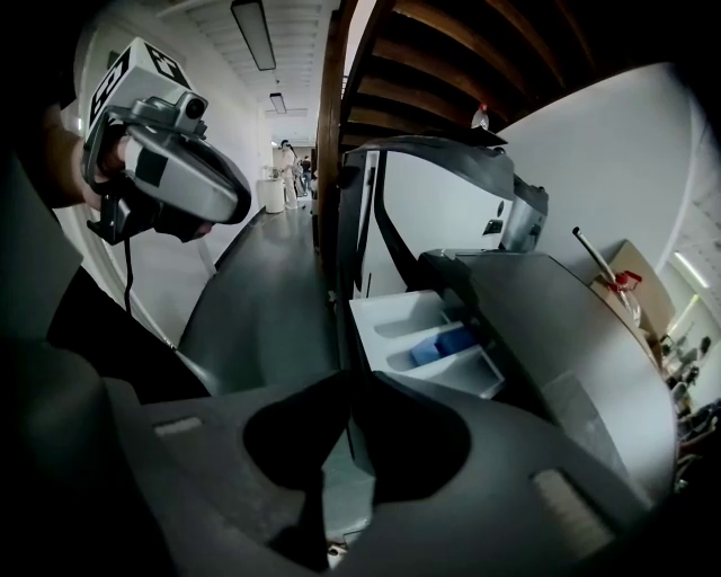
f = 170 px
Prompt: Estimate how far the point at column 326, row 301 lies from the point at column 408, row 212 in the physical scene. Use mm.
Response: ~1094 millimeters.

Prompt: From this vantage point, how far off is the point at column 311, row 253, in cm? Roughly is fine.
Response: ~206 centimeters.

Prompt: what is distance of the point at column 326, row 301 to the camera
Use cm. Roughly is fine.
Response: ~141 centimeters.

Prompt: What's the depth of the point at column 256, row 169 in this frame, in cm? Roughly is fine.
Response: ~289 centimeters.

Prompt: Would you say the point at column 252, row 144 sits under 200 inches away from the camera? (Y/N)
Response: Y.

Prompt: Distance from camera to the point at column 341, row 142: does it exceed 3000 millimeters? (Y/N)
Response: N.

